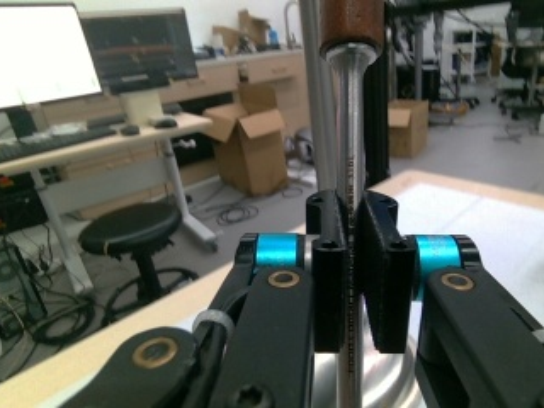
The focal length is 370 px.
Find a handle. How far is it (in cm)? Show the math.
Position in the image: (352, 22)
Opposite edges: (320, 26), (383, 26)
Span in the image = 383 - 320 = 63 px
True span ~ 2.0 cm
Distance = focal length * true span / span in the image = 370 * 2.0 / 63 = 11.7 cm
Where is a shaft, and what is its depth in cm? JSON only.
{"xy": [347, 128], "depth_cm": 11.0}
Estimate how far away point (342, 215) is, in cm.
10.4
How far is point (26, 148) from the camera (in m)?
1.381
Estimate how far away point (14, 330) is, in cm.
137.7
